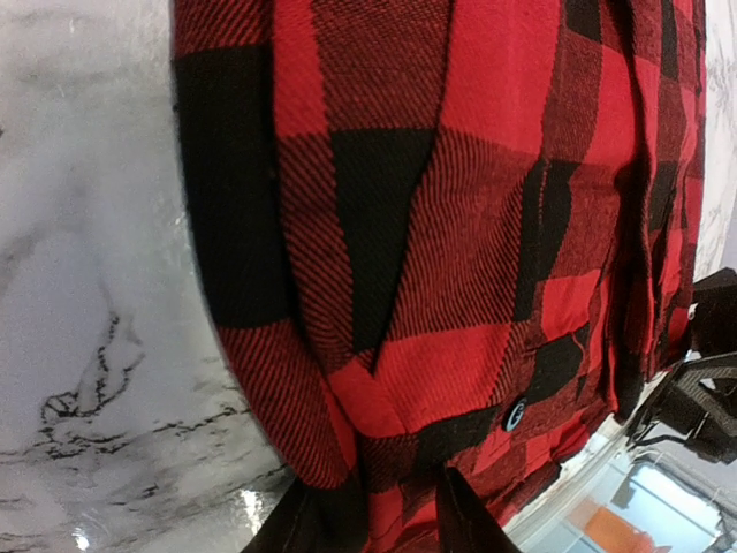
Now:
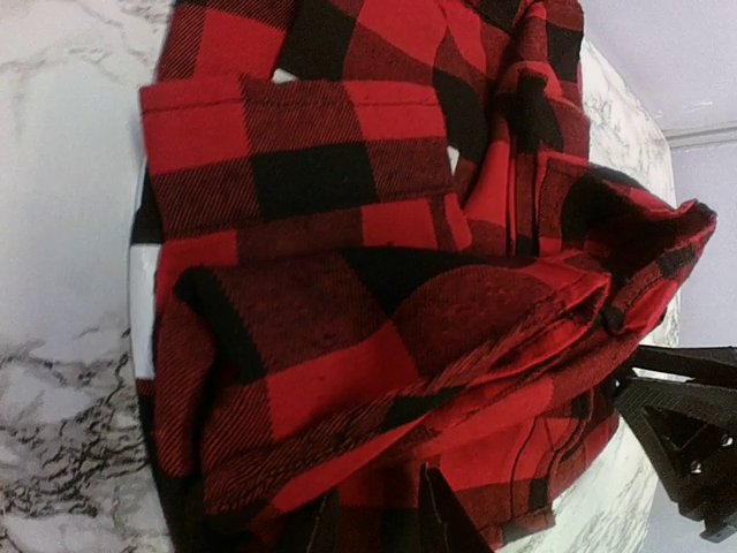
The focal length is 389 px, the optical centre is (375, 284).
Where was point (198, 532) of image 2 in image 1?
on the gripper
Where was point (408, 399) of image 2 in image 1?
moved
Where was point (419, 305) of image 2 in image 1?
moved
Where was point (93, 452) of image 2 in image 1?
moved
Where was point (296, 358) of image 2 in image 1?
moved
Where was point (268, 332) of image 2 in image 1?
moved
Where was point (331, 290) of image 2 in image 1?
moved
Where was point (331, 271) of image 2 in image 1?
moved
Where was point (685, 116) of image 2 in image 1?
out of view
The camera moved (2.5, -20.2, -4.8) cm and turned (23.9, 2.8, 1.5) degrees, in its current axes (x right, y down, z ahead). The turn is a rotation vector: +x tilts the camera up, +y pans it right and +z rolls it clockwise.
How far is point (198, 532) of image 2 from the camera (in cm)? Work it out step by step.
Same point in image 1: it moves with the camera, so can't triangulate
Depth ≈ 7.6 cm
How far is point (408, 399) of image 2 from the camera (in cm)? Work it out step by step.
Same point in image 1: it moved, so can't triangulate
Depth ≈ 8.1 cm
